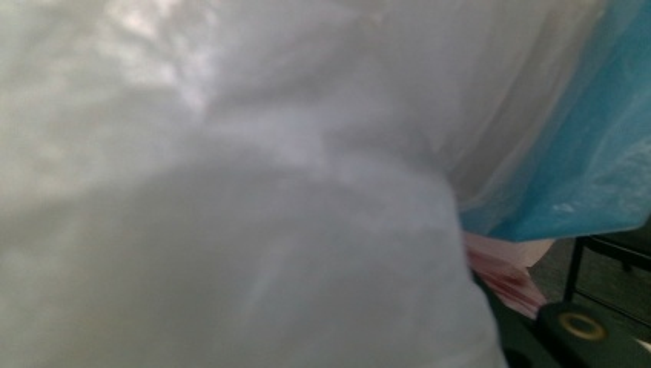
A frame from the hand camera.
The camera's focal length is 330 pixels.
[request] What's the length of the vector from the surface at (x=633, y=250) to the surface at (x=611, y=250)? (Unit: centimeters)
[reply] 4.5 cm
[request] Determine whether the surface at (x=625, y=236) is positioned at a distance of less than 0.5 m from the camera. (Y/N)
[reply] N
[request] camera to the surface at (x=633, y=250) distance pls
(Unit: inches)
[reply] 30.9 in
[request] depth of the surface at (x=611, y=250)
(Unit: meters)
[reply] 0.826 m
